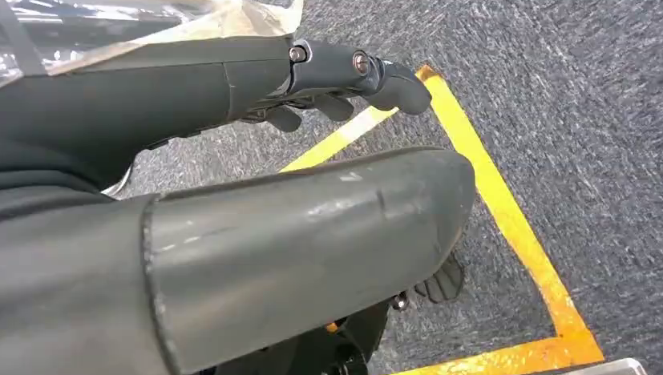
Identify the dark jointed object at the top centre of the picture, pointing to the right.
It is a robotic hand with jointed fingers.
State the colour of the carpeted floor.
The carpeted floor is grey.
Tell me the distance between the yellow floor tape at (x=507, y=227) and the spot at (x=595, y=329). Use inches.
~6.2 inches
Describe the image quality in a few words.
Brightly lit, slightly soft and grainy.
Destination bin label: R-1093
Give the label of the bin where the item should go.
R-1093
